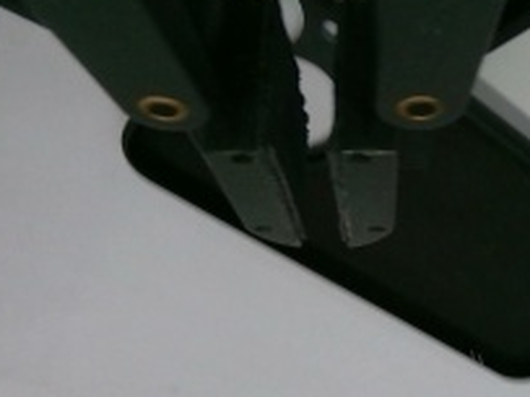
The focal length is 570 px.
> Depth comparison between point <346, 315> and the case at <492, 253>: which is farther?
point <346, 315>
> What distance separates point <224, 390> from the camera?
roughly 9.8 inches
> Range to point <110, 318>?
roughly 9.1 inches
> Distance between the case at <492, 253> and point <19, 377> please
roughly 8.6 inches
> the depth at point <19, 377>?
roughly 10.8 inches
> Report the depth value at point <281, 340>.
roughly 8.6 inches
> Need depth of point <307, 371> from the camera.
roughly 9.0 inches
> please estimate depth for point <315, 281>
roughly 7.7 inches
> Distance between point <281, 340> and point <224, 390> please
roughly 1.8 inches
